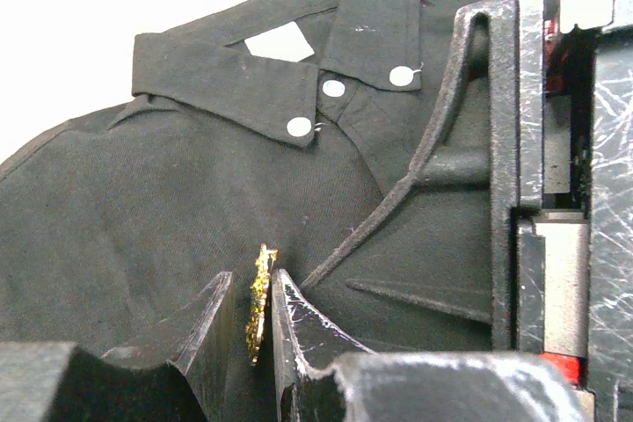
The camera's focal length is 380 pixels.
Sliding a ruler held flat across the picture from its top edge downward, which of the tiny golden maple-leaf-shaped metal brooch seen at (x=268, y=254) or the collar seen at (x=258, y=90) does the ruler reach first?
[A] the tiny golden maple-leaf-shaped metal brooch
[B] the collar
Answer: B
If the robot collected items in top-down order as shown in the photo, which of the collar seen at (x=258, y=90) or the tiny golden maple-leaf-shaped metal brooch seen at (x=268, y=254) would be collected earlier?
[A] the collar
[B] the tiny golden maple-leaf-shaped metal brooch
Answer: A
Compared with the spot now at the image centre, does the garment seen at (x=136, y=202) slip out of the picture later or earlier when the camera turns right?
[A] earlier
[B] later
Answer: A
